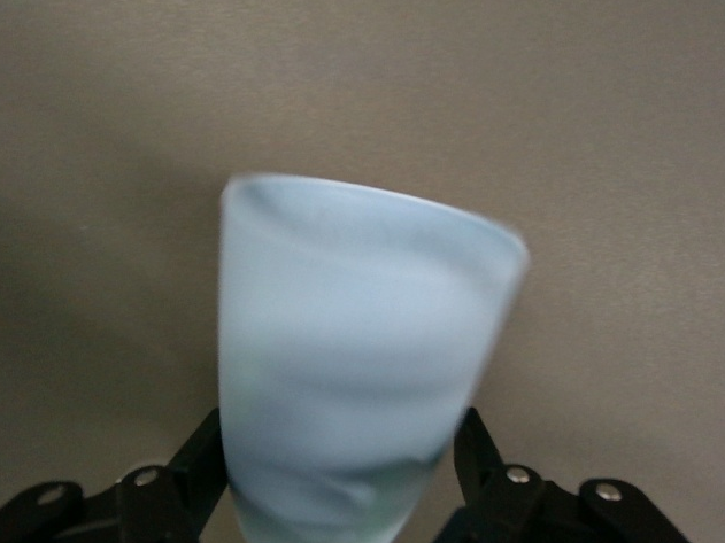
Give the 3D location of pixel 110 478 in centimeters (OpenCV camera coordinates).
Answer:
(-9.8, 8.1, 17.3)

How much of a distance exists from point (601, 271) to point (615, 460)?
80 mm

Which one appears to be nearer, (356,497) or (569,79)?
(356,497)

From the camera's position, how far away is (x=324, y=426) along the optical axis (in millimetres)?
125

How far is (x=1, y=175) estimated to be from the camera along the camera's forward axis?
6.39 inches

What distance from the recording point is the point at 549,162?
0.170 metres

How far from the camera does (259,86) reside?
163 mm

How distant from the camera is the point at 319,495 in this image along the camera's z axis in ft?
0.423

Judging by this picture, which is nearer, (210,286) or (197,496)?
(197,496)

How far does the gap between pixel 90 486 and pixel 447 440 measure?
5.50 inches

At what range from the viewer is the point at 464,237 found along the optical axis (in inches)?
6.26

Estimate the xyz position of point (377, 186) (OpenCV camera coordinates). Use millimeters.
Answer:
(6, -32, 168)

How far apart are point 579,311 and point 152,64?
18.7cm

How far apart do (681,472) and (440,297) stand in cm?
14.4

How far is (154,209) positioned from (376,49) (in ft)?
0.332

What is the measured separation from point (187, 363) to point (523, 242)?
0.444 feet

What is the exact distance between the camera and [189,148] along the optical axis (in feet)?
0.538

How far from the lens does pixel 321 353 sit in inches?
4.80

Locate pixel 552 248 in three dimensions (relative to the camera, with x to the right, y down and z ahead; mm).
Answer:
(74, -9, 173)

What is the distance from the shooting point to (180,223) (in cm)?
16.6

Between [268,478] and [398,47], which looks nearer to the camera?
[268,478]
